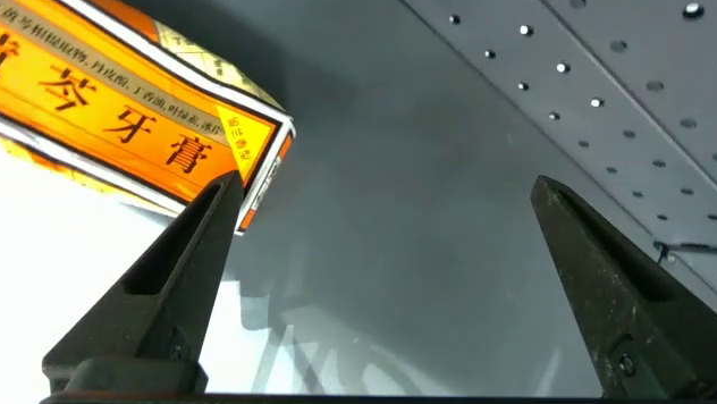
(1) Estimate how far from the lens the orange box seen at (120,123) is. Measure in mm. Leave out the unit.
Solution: 139
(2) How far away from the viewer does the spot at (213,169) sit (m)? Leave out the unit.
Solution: 0.149
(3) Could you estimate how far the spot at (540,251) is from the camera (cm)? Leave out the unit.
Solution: 21.0
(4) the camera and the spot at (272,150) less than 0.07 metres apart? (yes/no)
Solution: No
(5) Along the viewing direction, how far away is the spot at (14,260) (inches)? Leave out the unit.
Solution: 5.8
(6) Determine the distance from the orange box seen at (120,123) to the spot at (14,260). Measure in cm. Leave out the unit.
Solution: 7.2
